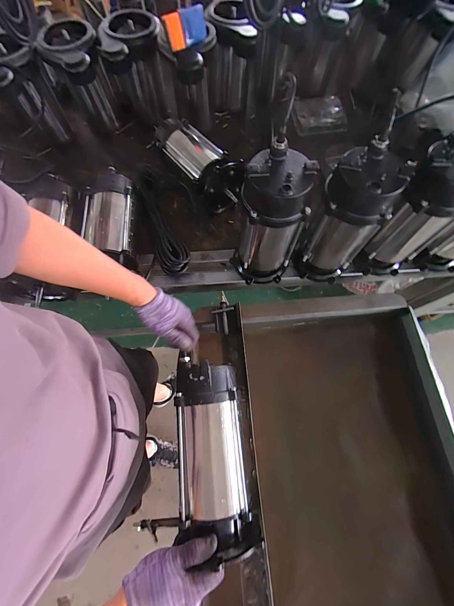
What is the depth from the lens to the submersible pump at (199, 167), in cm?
68.2
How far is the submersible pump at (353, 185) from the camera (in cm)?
53.1
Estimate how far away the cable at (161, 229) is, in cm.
68.3
